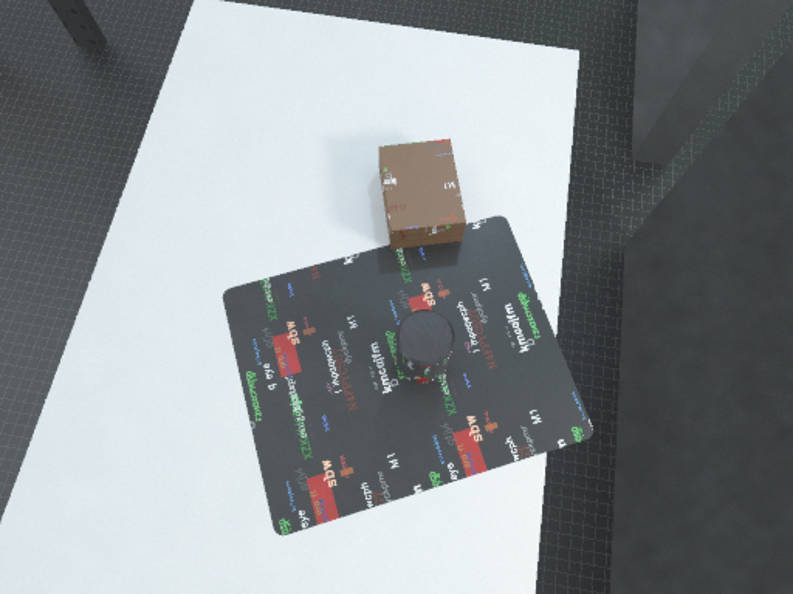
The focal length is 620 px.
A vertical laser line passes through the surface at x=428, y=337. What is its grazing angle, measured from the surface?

90 degrees

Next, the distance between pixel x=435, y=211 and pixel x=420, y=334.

0.208 m

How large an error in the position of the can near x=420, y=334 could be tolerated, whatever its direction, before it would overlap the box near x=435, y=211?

0.138 m

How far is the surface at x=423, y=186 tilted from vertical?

90 degrees

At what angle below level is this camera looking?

69 degrees

